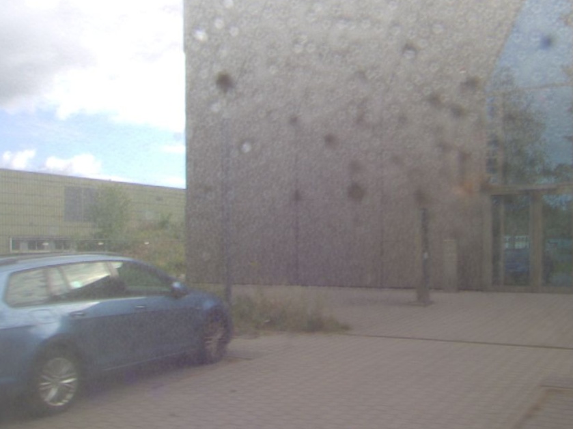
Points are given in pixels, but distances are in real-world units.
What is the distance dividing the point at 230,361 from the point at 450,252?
31.2ft

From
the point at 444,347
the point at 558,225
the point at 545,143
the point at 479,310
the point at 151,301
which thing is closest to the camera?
the point at 151,301

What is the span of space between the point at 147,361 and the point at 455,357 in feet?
12.8

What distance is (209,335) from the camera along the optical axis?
859cm

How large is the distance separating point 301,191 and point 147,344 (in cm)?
1284

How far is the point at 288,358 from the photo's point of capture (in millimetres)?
8701

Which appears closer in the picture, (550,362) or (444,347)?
(550,362)

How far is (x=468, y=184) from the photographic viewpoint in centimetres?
1734

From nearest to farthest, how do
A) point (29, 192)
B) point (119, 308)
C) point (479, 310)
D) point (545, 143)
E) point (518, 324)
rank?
point (119, 308)
point (518, 324)
point (479, 310)
point (545, 143)
point (29, 192)

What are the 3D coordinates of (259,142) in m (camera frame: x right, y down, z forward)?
(-0.82, -2.11, 20.82)

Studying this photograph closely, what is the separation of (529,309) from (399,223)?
5.60m

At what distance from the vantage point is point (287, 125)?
66.4ft

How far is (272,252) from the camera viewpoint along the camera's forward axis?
20.4 m

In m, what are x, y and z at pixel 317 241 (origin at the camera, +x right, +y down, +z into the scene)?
(0.91, 0.75, 19.60)

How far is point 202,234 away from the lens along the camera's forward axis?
21.8 m

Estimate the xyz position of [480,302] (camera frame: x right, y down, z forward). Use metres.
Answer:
(4.27, 1.86, 14.58)

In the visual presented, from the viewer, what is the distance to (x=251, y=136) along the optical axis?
68.8ft

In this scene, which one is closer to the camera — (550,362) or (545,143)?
(550,362)

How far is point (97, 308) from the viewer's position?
689cm

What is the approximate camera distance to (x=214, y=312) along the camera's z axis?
902 centimetres

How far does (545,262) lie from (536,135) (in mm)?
27692

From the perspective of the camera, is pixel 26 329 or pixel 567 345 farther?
pixel 567 345

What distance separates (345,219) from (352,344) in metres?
9.63
